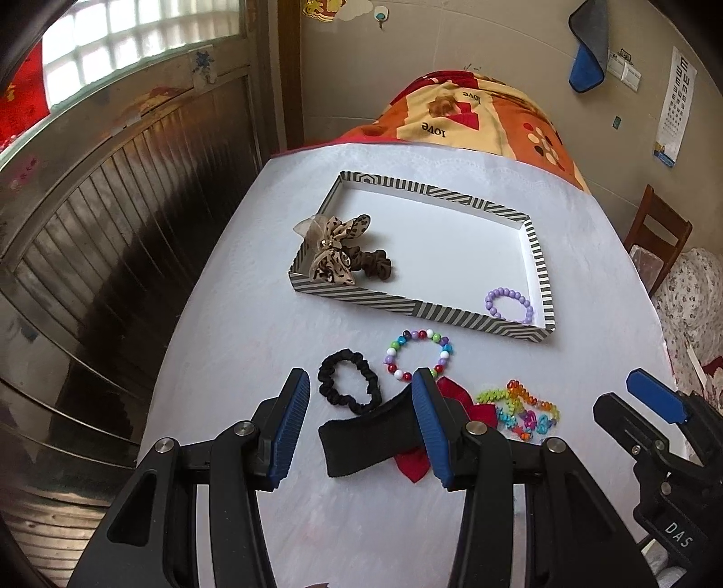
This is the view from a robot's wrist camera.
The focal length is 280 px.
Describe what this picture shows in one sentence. A gripper with blue-padded jaws is over a white-covered table holding beaded bracelets, hair accessories and a white tray with a striped rim.
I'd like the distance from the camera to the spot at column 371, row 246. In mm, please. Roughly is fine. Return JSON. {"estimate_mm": 380}
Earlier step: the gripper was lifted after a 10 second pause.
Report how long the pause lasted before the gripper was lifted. 10 seconds
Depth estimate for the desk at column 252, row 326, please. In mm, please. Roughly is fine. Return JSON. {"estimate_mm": 304}
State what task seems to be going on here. Hair accessories and bracelets seem to be getting moved between the table and the tray.
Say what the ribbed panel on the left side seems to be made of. Shiny metal
